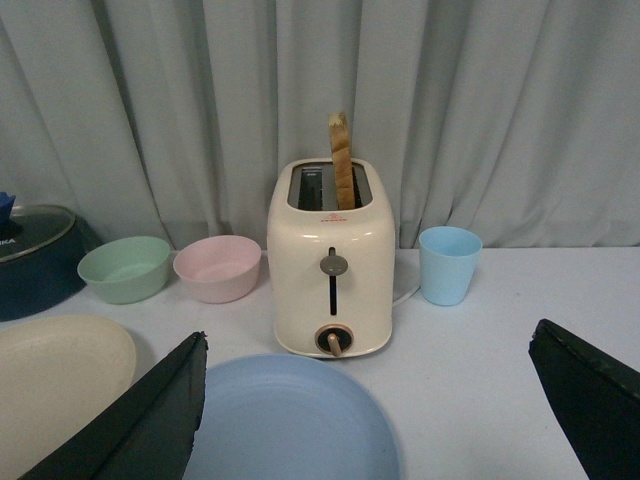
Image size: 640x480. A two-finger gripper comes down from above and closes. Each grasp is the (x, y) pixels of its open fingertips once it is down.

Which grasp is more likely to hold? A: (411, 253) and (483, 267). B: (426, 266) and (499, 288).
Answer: A

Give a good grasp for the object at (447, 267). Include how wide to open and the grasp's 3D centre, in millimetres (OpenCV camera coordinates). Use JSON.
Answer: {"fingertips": [[411, 252], [483, 265]], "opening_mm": 90, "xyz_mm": [162, 18, 510]}

